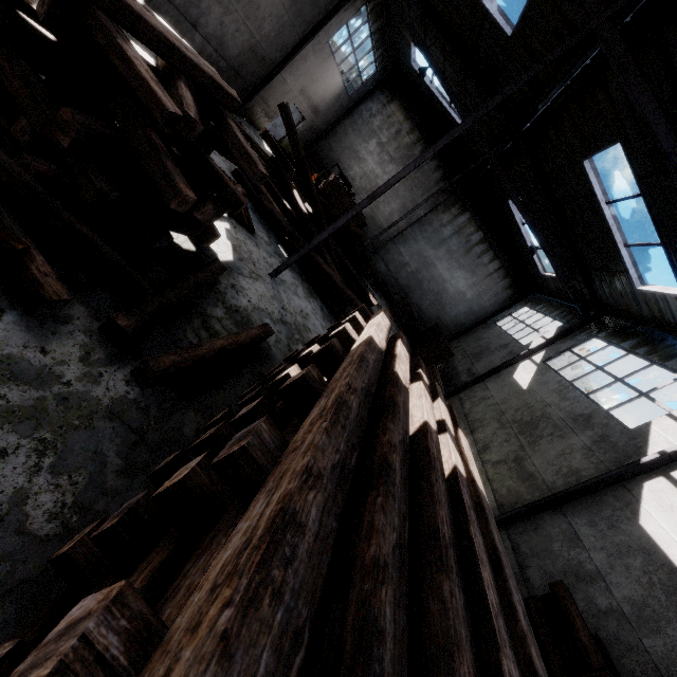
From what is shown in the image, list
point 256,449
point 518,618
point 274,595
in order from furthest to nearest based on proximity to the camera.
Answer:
point 518,618 > point 256,449 > point 274,595

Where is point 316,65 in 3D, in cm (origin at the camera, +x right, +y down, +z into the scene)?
(-99, -1247, 1544)

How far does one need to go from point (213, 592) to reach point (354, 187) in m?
23.7

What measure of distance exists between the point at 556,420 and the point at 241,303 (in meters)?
9.79

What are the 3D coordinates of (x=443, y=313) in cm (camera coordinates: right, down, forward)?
(712, -168, 2289)

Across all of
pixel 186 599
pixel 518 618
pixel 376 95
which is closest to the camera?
pixel 186 599

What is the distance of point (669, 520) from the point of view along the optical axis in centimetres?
614

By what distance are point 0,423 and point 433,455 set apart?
3.14m

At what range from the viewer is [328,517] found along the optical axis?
121cm

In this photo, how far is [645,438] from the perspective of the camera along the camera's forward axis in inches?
309

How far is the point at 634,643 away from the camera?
5.04 meters

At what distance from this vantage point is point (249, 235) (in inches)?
315

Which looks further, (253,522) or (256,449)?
(256,449)

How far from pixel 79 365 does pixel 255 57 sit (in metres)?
14.8

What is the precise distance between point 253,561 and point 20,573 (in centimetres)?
210

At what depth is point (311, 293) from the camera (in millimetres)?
9594

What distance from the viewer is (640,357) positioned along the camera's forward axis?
10.5m

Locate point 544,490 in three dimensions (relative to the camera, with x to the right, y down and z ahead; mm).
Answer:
(5048, 3724, 8305)

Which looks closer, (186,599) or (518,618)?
(186,599)

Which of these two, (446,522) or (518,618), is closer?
(446,522)

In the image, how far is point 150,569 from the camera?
59.4 inches

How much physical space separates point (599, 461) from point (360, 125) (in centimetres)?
2141

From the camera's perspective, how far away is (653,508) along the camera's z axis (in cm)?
648
